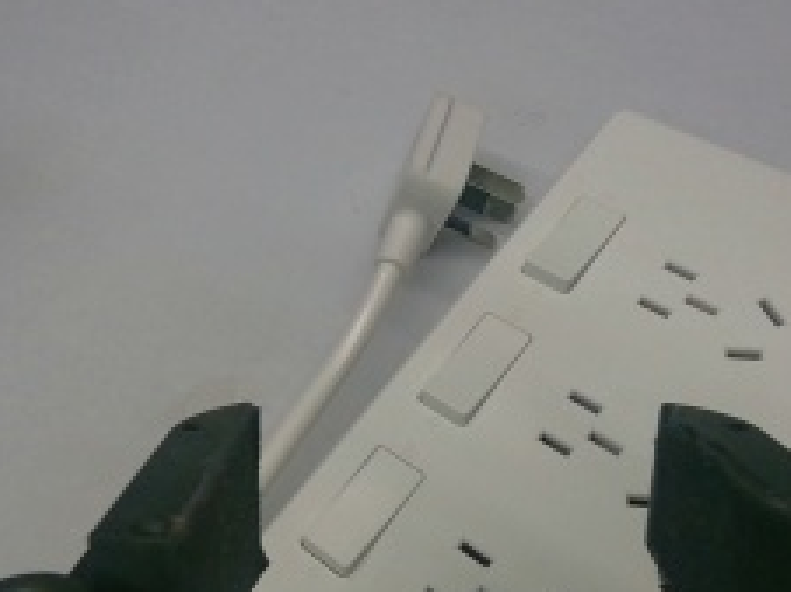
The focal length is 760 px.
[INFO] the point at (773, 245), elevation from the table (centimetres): 2.5
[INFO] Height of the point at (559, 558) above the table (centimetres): 2.4
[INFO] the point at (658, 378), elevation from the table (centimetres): 2.5
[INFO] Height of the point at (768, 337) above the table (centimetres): 2.5
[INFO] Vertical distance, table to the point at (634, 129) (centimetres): 2.4
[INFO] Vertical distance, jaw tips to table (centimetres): 8.3
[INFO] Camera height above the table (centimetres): 18.7
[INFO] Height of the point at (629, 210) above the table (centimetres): 2.5
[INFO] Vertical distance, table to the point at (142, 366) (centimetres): 0.0
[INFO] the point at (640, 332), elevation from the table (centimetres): 2.5
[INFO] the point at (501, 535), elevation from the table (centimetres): 2.5
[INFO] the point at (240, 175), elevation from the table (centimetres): 0.0
